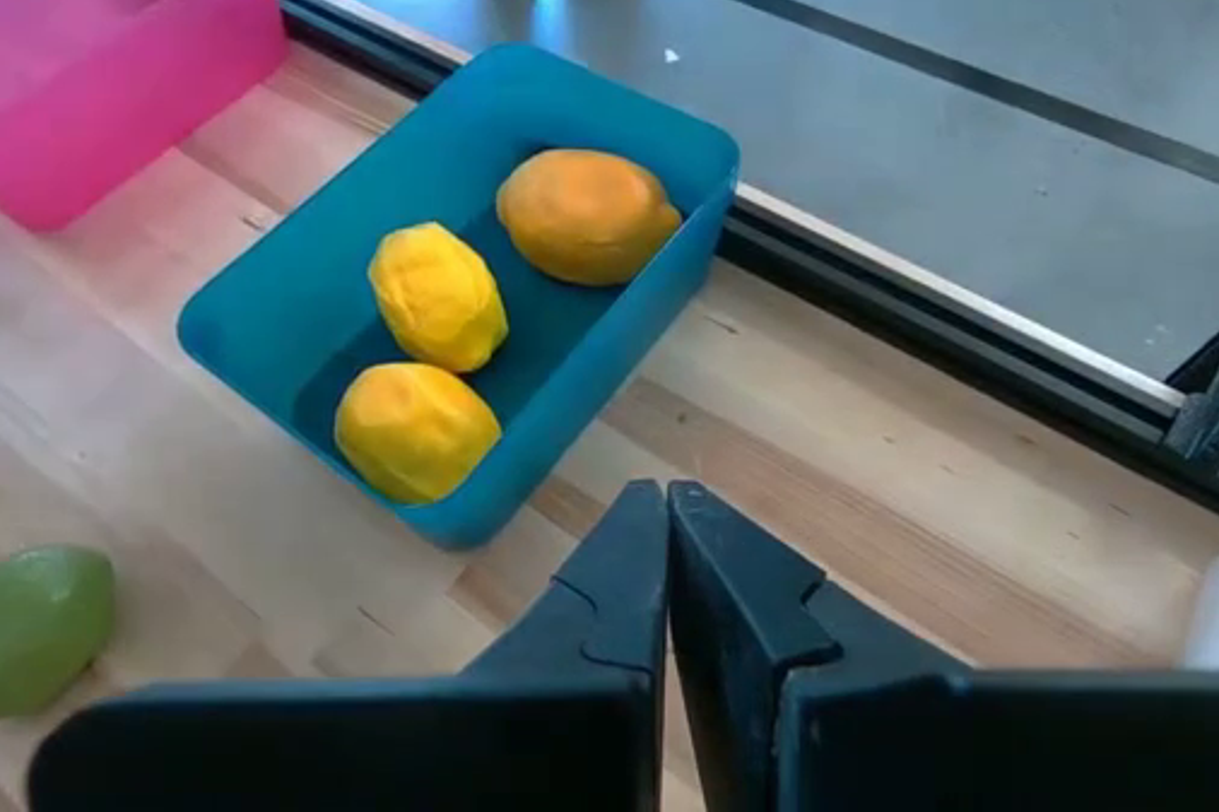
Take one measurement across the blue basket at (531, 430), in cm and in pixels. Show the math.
Actual size ≈ 19.0 cm
Edge pixels: (316, 452), (616, 84)
Apparent size = √((616 − 316)² + (452 − 84)²) = 475 px
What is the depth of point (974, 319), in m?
0.306
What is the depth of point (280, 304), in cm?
29.6
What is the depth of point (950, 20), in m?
1.779
